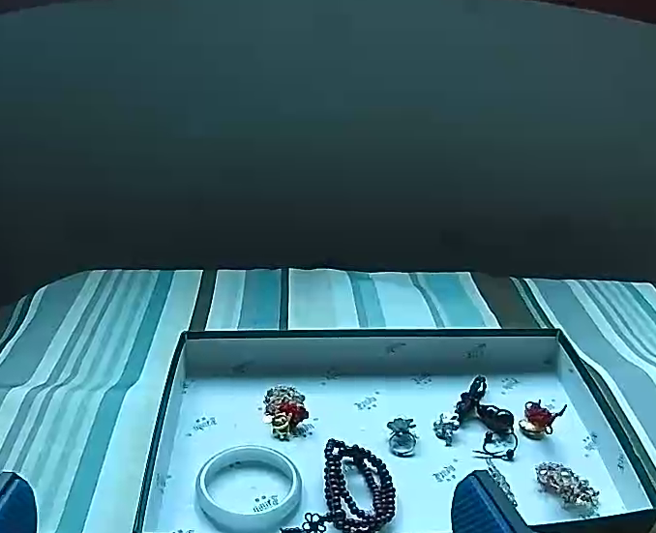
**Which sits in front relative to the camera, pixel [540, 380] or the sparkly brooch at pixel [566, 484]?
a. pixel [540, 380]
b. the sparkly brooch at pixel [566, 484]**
b

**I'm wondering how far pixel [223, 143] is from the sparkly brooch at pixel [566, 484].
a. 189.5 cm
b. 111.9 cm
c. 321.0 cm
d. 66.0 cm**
d

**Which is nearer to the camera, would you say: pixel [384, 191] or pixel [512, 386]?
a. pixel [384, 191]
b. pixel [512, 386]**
b

